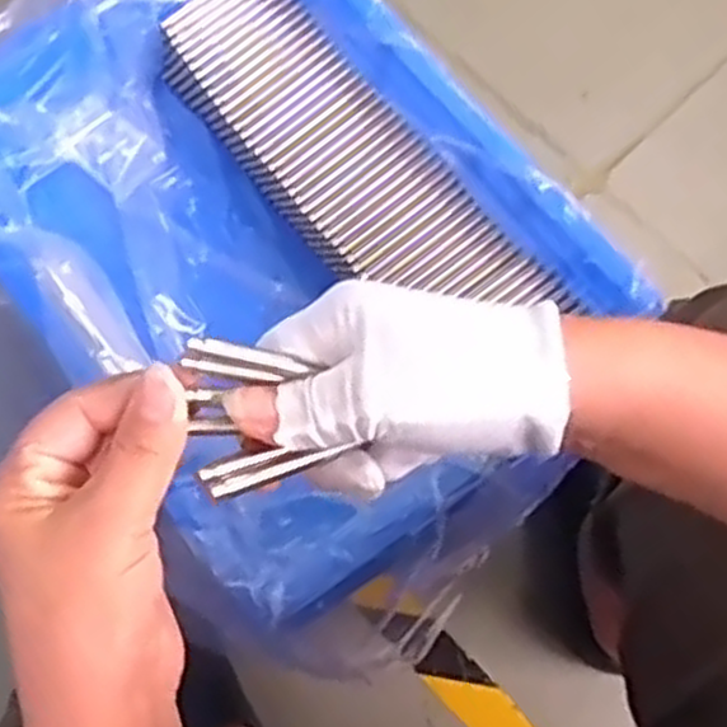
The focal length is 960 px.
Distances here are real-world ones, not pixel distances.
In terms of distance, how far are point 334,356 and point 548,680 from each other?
57.4 cm

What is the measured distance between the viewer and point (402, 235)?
66.6cm

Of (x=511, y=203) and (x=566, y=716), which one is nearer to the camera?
(x=511, y=203)

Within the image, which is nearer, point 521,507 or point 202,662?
point 521,507

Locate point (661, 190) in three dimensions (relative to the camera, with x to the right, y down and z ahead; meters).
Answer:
(0.288, -0.169, 0.979)

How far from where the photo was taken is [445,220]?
26.13 inches

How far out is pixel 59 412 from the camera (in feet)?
1.078

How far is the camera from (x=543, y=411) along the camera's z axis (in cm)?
32.2

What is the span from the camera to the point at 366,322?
330mm

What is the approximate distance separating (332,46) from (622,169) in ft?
1.283

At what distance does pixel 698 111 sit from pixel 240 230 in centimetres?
57.2

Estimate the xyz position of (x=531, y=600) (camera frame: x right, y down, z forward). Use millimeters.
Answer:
(142, 204, 836)

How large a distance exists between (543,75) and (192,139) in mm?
989

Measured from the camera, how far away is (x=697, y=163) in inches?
40.33

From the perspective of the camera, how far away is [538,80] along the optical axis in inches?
62.20

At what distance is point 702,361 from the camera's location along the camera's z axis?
0.340 meters

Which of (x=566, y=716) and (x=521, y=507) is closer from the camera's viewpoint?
(x=521, y=507)

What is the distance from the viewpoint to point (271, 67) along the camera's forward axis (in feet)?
2.258

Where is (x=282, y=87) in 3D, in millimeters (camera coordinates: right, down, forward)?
(-59, -196, 687)

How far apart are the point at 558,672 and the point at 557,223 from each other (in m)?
0.409

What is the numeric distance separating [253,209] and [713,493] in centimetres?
44.1
